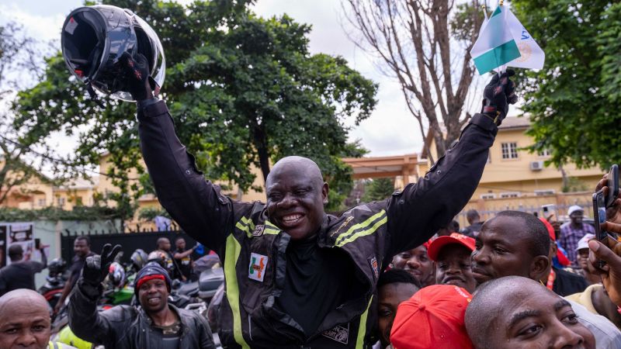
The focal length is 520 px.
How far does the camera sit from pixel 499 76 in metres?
2.21

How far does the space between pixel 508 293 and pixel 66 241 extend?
46.6 feet

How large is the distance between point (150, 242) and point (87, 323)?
11.3 m

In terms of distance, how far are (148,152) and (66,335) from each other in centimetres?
308

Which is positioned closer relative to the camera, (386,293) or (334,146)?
(386,293)

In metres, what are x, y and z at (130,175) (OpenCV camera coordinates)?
(-11.50, 0.07, 33.41)

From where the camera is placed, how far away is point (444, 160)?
2.18 meters

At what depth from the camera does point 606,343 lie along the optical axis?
198cm

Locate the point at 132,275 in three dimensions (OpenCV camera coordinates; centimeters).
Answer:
(-260, 148, 761)

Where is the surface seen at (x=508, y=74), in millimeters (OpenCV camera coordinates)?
(837, -424, 2205)

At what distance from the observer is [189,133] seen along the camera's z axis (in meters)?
11.9

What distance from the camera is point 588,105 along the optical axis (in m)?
13.1

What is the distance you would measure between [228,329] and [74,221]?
61.0 ft

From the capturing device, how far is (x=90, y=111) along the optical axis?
44.5 feet

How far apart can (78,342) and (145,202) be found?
3527 centimetres

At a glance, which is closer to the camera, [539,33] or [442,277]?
[442,277]

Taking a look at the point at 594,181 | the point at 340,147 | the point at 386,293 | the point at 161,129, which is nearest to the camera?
the point at 161,129

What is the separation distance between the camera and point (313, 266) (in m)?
2.17

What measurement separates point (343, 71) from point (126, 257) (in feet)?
26.6

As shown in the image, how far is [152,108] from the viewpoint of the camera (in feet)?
7.00

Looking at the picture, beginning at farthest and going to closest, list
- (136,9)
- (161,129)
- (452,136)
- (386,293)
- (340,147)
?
(340,147)
(136,9)
(452,136)
(386,293)
(161,129)

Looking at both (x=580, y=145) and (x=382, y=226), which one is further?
(x=580, y=145)

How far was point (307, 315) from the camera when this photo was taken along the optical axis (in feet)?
6.81
